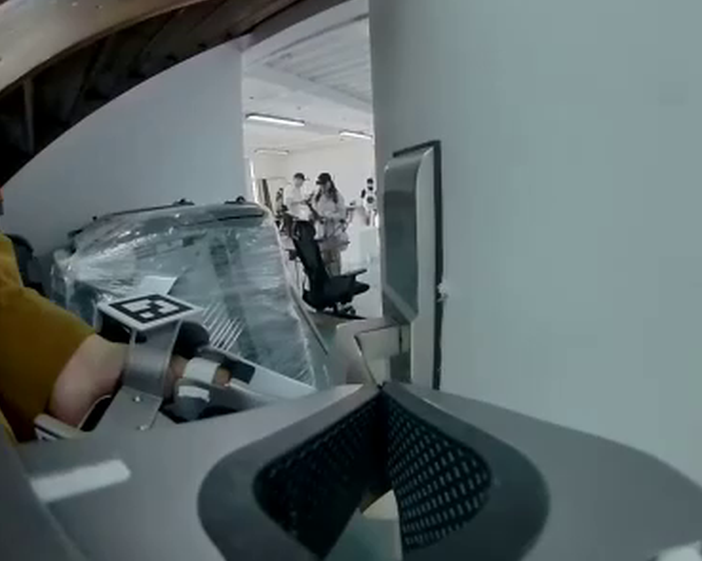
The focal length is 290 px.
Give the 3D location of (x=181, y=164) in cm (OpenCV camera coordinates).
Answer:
(-126.2, -81.7, 187.7)

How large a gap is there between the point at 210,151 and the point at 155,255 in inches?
68.98

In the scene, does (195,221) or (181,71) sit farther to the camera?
(181,71)

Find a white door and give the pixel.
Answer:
(689, 151)

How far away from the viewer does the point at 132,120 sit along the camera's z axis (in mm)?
1506

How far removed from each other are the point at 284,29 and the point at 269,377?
8.233 feet

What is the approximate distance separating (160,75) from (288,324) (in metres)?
1.996

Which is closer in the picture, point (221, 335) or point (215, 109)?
point (221, 335)

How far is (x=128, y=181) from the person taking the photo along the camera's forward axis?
5.233ft

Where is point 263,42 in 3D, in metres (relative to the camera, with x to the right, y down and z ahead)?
(-0.784, -1.932, 1.891)

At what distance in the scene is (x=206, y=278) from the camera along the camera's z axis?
80.0cm

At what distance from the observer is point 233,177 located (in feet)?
7.440

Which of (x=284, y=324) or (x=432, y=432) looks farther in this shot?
(x=284, y=324)

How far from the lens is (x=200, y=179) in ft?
6.654

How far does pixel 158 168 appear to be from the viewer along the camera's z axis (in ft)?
5.725

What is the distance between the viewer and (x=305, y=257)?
9.027 feet

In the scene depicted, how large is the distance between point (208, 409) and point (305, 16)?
93.61 inches

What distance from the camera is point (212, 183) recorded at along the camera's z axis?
2115 mm
